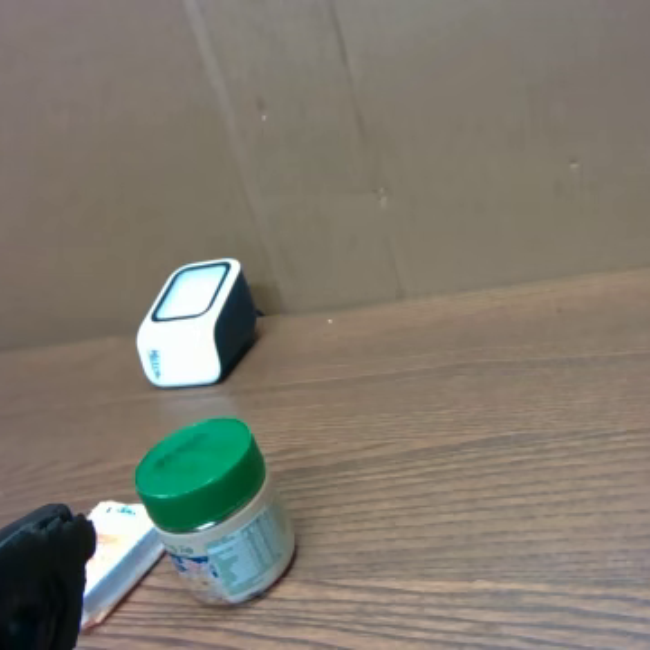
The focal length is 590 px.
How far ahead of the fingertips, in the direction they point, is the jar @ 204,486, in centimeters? 15.8 centimeters.
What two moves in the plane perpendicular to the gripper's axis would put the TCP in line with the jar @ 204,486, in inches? Left 3.7 inches, down 4.9 inches.
